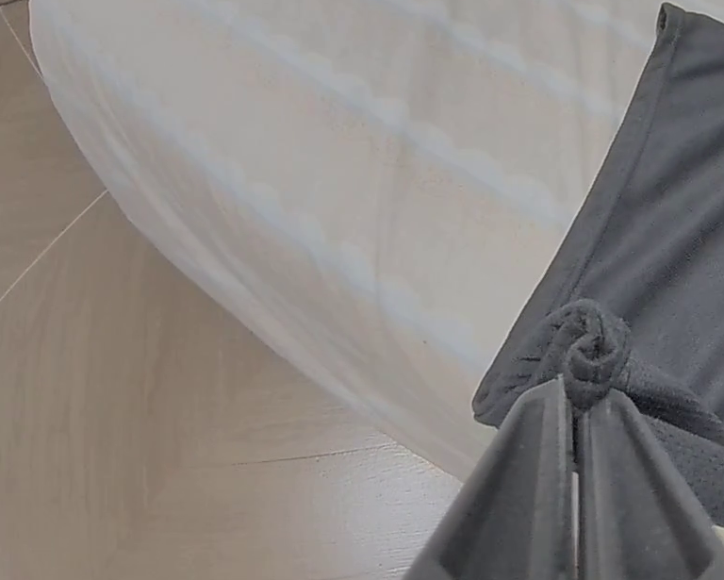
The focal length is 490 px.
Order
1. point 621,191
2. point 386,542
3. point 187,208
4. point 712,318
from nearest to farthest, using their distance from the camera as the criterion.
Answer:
point 712,318 < point 621,191 < point 187,208 < point 386,542

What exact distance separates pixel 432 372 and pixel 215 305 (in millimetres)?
525

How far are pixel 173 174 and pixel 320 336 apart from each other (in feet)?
0.43

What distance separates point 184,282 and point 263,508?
12.19 inches

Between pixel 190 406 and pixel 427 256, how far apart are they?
20.79 inches

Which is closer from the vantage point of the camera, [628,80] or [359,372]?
[628,80]

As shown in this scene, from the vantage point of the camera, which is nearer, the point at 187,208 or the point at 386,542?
the point at 187,208

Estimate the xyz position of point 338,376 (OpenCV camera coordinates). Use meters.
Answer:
(-0.018, 0.062, 0.377)

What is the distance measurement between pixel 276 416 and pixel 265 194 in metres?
0.43

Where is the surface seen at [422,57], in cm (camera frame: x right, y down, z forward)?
(2.8, -13.1, 26.3)

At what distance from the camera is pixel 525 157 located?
0.23 metres

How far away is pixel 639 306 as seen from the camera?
19.0 centimetres

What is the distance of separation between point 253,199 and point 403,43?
0.12 meters

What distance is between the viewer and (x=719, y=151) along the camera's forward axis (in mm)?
204

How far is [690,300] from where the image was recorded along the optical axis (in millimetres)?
185

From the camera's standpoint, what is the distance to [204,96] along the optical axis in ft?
0.93

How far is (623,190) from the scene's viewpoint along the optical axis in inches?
8.27

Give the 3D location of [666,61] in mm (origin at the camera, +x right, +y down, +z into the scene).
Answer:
(176, -134, 231)

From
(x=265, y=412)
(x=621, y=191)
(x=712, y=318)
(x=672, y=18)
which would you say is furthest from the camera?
(x=265, y=412)

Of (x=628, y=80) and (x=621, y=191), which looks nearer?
(x=621, y=191)

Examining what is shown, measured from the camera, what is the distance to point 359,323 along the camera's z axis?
0.25 metres

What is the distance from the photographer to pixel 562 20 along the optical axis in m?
0.26

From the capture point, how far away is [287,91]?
26.9 cm
